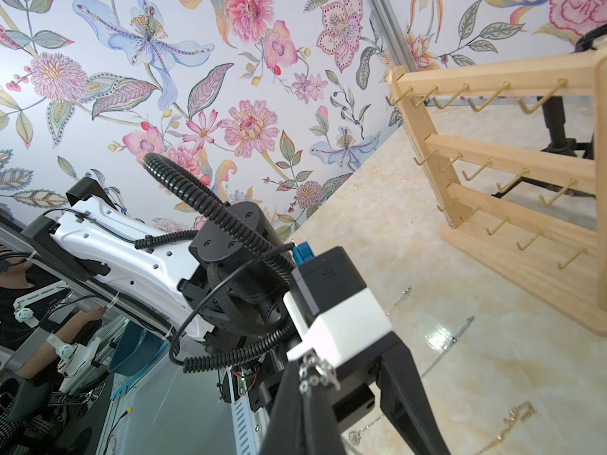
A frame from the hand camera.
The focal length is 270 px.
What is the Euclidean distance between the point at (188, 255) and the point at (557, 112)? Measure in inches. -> 18.0
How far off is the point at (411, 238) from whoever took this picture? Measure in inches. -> 21.0
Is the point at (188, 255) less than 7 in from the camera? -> nope
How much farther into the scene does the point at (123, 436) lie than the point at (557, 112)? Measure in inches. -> 14.9
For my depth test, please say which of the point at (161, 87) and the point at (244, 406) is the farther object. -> point at (161, 87)
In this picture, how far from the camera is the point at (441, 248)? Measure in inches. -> 18.9
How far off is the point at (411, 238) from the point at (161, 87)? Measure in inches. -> 25.1
